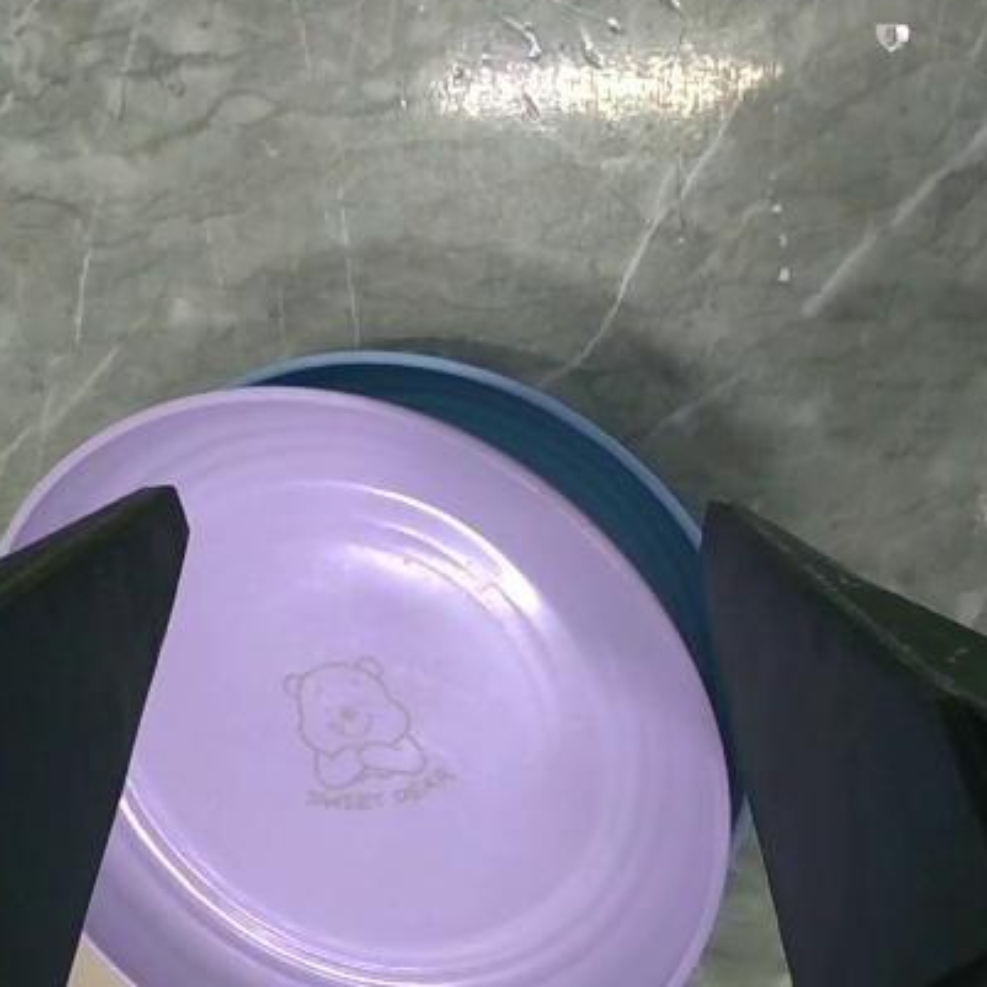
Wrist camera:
Quick one: lateral offset from the jaws to the blue plate at [491, 407]? -> Right: 8 millimeters.
If I wanted my jaws lined up with the lavender plate at [429, 751], how far would I slide sideways? -> Left: 7 millimeters.
How far ahead, along the approach direction, is the lavender plate at [429, 751] from the gripper fingers? -> 9 millimeters.
